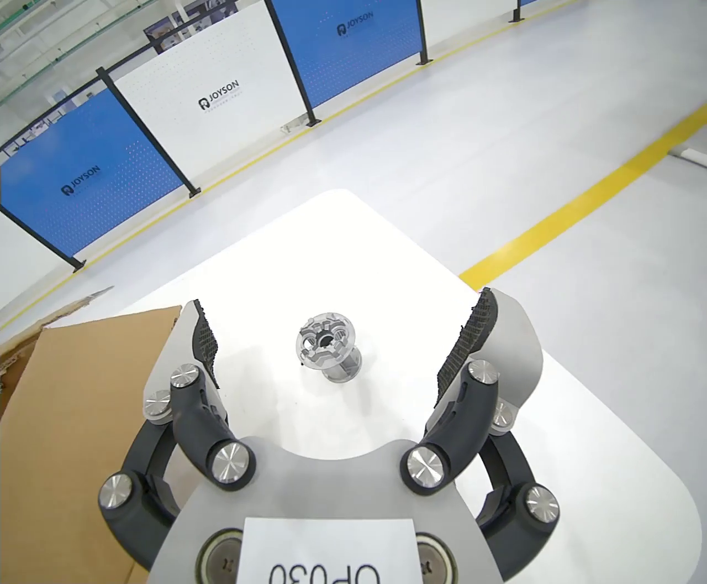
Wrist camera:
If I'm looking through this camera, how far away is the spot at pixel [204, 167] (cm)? 249 cm.
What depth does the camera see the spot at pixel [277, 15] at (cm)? 204 cm.
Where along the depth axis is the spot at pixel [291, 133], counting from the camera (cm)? 263 cm.
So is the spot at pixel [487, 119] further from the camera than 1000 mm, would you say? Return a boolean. True
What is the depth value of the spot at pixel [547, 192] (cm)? 114 cm.
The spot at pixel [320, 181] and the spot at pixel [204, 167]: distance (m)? 1.36 m.
